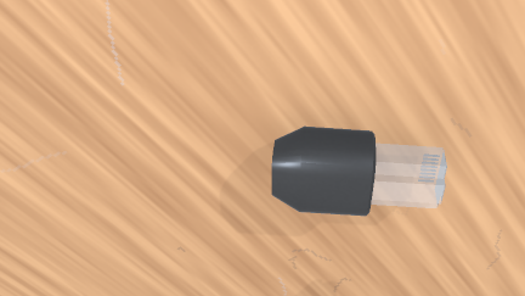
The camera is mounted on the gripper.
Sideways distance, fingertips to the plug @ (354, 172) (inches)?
0.5 inches right, roughly.

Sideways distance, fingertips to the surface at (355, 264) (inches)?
0.6 inches right, roughly.

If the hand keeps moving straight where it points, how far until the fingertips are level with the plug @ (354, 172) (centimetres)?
Around 2.7 centimetres forward.

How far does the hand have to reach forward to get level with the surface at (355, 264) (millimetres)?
Roughly 41 millimetres ahead of the tips.

